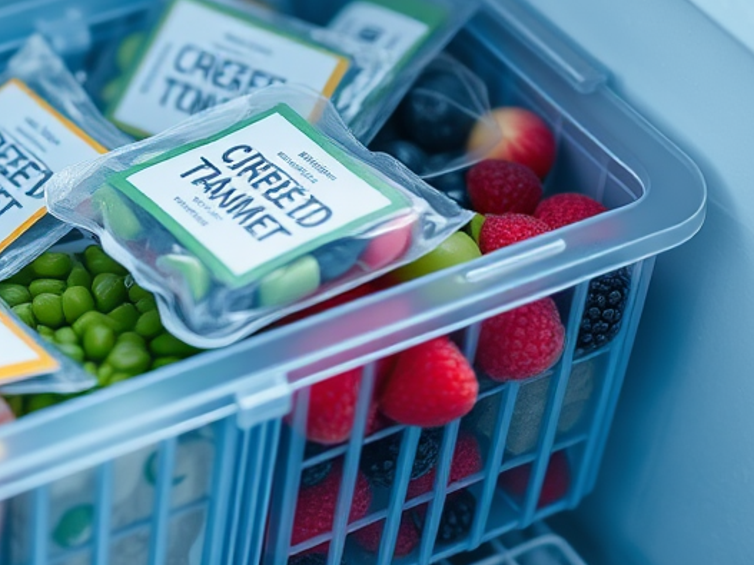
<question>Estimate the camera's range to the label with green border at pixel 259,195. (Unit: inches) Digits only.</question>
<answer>24.3</answer>
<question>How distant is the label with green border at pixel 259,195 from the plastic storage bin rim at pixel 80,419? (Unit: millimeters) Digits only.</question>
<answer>81</answer>
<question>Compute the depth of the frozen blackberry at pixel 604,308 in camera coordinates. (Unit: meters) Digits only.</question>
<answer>0.632</answer>
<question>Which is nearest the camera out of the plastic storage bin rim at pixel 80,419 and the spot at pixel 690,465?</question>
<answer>plastic storage bin rim at pixel 80,419</answer>
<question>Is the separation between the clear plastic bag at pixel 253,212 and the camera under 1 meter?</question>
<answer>yes</answer>
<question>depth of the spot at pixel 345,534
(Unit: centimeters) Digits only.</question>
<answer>63.8</answer>
